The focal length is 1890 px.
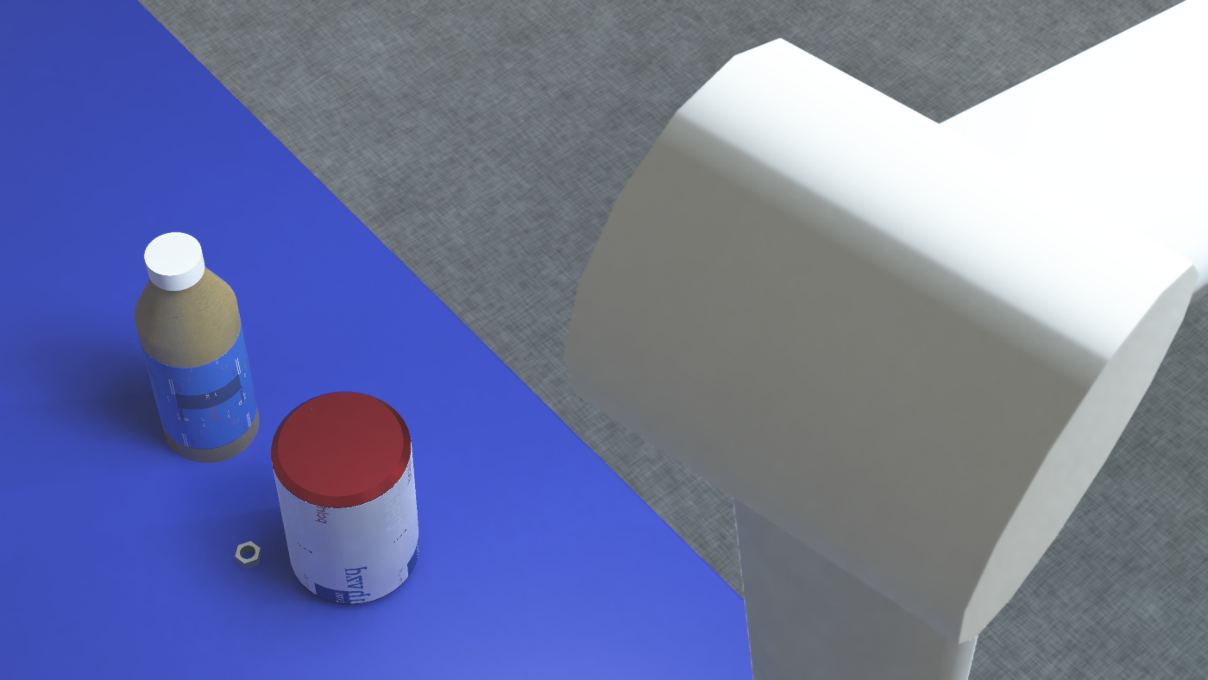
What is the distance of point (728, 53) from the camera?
2.620 m

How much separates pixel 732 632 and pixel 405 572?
0.187 m

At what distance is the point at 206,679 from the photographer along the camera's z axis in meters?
1.034

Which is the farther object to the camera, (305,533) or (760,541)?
(305,533)

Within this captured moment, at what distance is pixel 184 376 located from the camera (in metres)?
1.049

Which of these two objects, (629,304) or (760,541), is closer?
(629,304)

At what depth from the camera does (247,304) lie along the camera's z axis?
3.908 feet

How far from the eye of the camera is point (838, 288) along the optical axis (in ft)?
1.236

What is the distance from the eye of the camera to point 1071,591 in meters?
2.119

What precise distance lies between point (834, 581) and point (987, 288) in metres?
0.116

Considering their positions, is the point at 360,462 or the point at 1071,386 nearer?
the point at 1071,386

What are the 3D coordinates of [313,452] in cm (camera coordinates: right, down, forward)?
(-15.3, 5.9, 99.4)

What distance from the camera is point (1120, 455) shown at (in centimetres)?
223.4

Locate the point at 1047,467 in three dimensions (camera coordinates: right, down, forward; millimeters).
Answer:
(86, 25, 368)

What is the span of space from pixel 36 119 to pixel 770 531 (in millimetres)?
949

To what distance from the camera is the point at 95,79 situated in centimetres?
130.5

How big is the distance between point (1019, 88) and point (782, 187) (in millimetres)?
111
